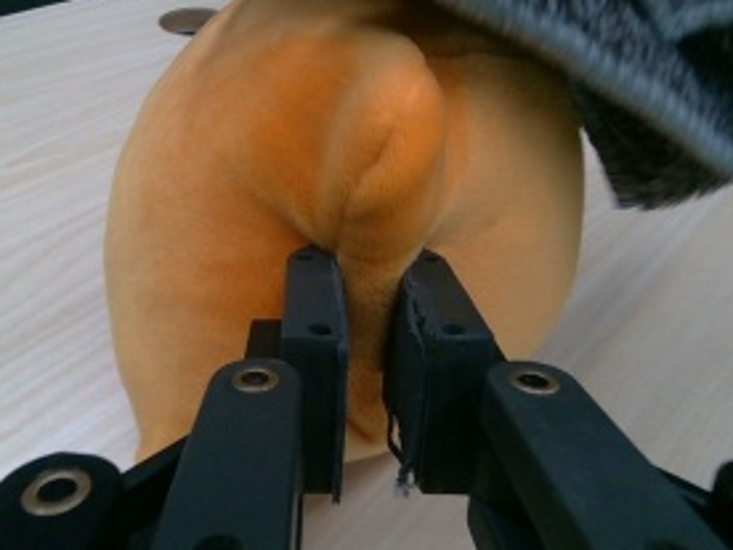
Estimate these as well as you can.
the hanging grey cloth at column 710, row 65 camera range ... 11 cm
range to the spot at pixel column 346, row 487 ... 17 cm
the spot at pixel column 511, row 498 vs the spot at pixel column 235, row 272 farther ... the spot at pixel column 235, row 272
est. distance the hanging grey cloth at column 710, row 65 to the orange plush at column 322, row 131 ... 7 cm
the spot at pixel column 86, row 471 depth value ... 6 cm
closer to viewer the orange plush at column 322, row 131 vs the spot at pixel column 580, row 492 ... the spot at pixel column 580, row 492
nearer of the spot at pixel column 128, row 75 and the spot at pixel column 211, row 346 ... the spot at pixel column 211, row 346
